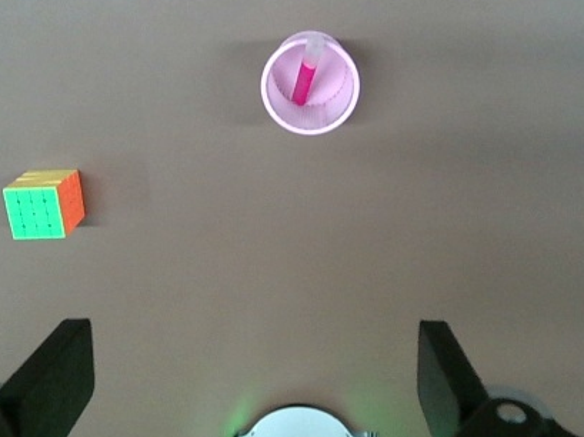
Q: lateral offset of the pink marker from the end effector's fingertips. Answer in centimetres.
right 3.3
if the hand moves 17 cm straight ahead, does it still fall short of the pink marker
yes
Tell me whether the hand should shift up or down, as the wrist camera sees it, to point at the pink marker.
up
